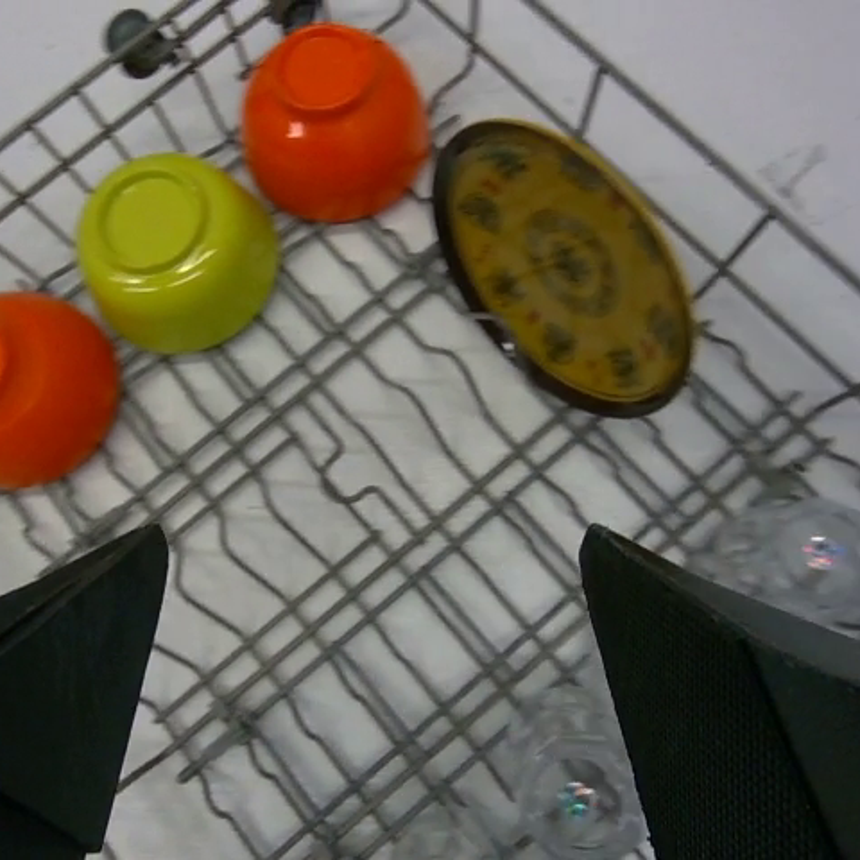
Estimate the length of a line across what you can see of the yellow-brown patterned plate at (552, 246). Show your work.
Physical span ≈ 14.5 cm
Edges: (471, 126), (659, 408)
Span in pixels = √((659 - 471)² + (408 - 126)²) = 339 px
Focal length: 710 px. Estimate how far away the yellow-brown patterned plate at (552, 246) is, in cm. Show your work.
Distance from the camera = focal length × physical span / span in pixels = 710 × 14.5 / 339 = 30.4 cm
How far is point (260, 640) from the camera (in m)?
0.365
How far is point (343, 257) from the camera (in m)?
0.405
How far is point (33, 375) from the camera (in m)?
0.350
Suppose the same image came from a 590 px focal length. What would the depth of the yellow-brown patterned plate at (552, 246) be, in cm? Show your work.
Distance from the camera = focal length × physical span / span in pixels = 590 × 14.5 / 339 = 25.2 cm
